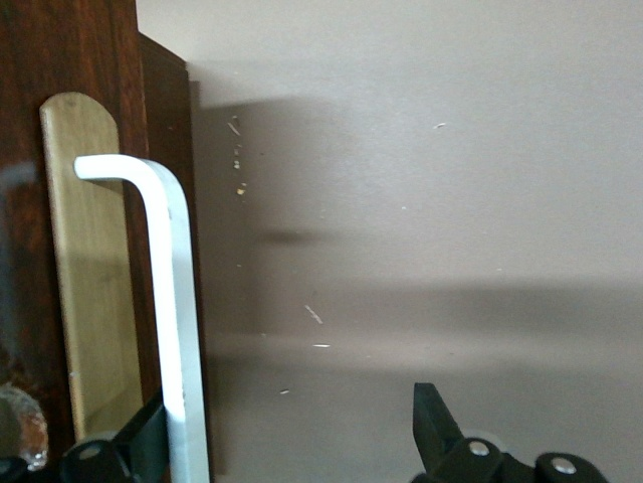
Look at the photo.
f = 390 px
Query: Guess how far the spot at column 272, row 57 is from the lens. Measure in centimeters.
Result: 26.1 cm
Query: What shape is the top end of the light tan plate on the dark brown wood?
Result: Rounded, like an arch
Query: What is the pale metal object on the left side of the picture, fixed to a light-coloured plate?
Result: A door handle
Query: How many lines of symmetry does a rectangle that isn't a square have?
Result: A rectangle that isn't a square has two lines of symmetry.
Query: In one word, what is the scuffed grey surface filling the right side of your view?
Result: Wall
